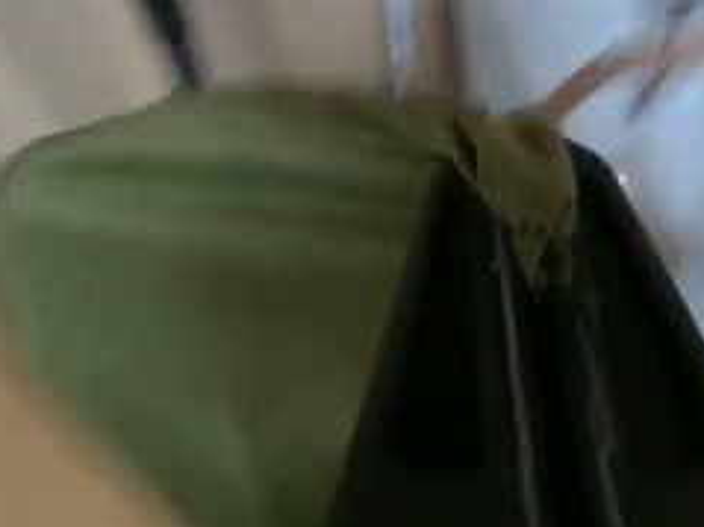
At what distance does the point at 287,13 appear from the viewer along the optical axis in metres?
0.881

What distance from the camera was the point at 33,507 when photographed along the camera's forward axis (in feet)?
3.950

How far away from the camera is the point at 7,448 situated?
1.237 m

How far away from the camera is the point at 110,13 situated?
0.875 metres

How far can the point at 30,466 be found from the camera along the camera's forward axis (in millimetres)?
1225

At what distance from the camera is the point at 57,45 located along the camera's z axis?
90.7 cm
